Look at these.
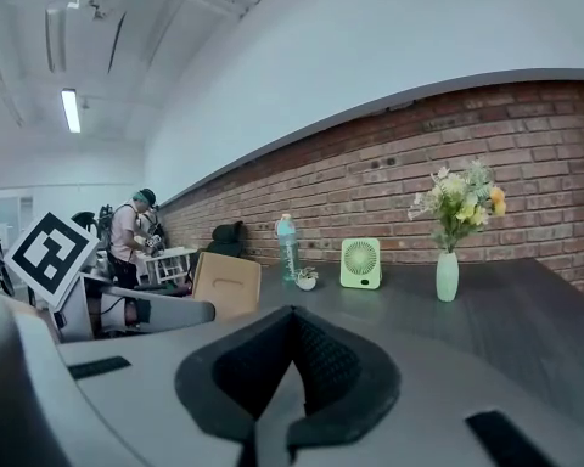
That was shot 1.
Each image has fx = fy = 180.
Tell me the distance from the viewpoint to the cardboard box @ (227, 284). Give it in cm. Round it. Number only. 21
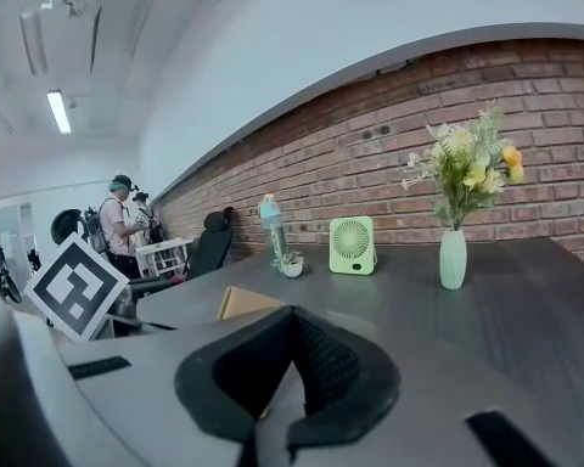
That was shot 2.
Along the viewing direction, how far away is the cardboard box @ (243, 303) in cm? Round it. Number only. 21
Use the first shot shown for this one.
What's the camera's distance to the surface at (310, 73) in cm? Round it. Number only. 70
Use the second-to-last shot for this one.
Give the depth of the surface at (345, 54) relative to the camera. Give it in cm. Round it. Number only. 58
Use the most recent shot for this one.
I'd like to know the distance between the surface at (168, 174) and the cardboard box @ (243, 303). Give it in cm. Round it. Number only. 222
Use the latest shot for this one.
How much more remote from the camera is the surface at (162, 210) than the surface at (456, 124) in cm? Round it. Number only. 246
